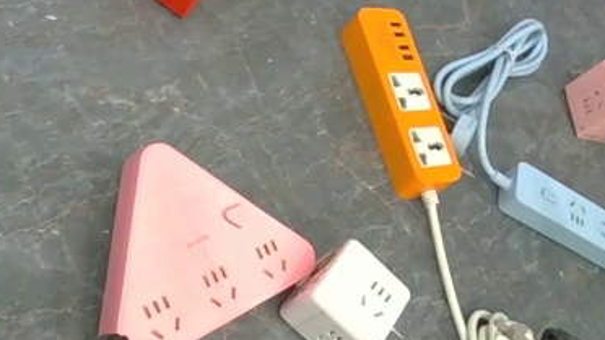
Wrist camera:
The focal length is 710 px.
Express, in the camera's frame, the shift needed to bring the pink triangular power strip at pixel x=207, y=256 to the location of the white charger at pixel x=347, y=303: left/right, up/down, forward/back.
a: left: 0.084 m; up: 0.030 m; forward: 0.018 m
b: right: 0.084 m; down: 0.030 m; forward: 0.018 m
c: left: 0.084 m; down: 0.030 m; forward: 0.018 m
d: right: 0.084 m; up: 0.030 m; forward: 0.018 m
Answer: b
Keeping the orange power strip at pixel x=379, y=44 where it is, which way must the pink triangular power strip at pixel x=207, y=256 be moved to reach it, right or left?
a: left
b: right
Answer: b
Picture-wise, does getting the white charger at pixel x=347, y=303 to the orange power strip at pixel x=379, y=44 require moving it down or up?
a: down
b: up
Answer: b
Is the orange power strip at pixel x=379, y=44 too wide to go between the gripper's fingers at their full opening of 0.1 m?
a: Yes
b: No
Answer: b
